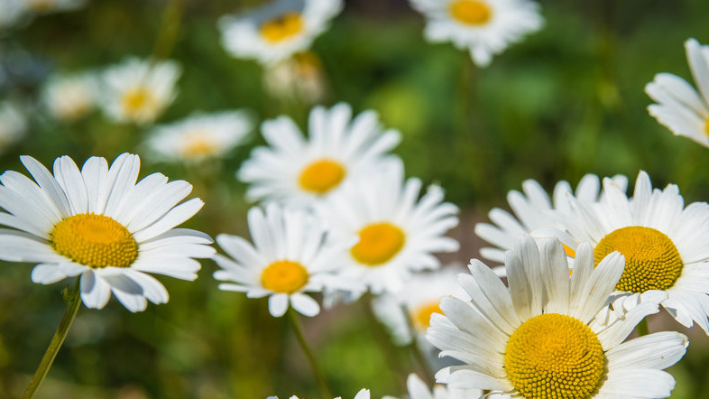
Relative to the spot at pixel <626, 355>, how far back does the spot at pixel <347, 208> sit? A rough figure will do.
6 centimeters
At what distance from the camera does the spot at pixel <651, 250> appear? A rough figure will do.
19 centimeters
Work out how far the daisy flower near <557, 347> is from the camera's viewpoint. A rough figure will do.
19 centimeters
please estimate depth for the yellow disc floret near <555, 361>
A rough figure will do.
19 centimeters
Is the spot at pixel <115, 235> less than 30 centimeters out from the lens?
Yes
